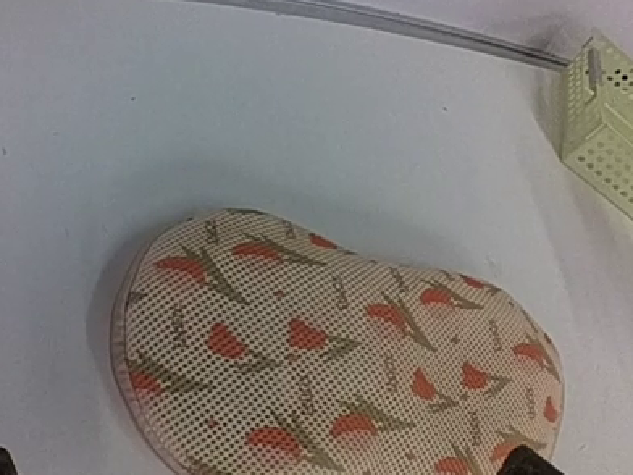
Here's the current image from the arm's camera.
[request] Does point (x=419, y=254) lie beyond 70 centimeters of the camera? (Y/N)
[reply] N
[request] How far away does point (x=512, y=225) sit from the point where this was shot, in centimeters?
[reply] 50.1 centimeters.
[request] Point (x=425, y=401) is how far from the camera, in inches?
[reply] 12.3 inches, roughly.
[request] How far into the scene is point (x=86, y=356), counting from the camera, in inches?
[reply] Its depth is about 11.7 inches.
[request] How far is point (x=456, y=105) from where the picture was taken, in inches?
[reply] 21.5 inches, roughly.
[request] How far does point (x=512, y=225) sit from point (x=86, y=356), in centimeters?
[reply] That's roughly 38.6 centimeters.
